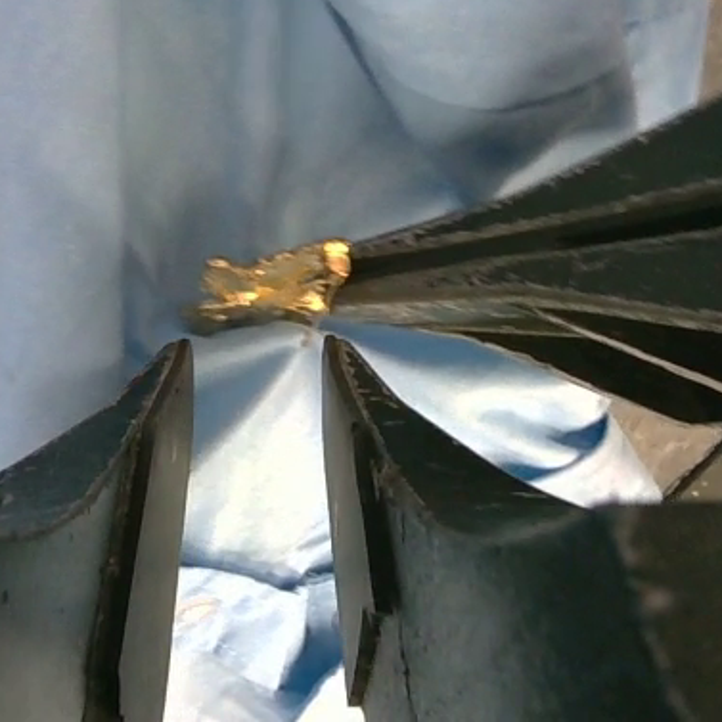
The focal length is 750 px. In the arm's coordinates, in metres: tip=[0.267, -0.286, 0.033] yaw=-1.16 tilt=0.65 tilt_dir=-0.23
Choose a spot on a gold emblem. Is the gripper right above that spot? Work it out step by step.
Gold emblem: at (274, 282)
Spot straight below the gripper: (232, 332)
Gap right in the image ≈ 0.004 m
Gap up in the image ≈ 0.016 m
Image right, in the arm's axes = (cos(yaw), sin(yaw)) = (cos(-1.16), sin(-1.16)) = (0.399, -0.917)
Image up, in the arm's axes = (-sin(yaw), cos(yaw)) = (0.917, 0.399)
Move = gap right · image right + gap up · image up = 0.004 · (0.399, -0.917) + 0.016 · (0.917, 0.399) = (0.016, 0.003) m
Target = tip + move = (0.267, -0.286) + (0.016, 0.003) = (0.283, -0.283) m
Length of the move = √(0.016² + 0.003²) = 0.016 m
Lined up (within 0.02 m)? 0.016 < 0.02, so yes
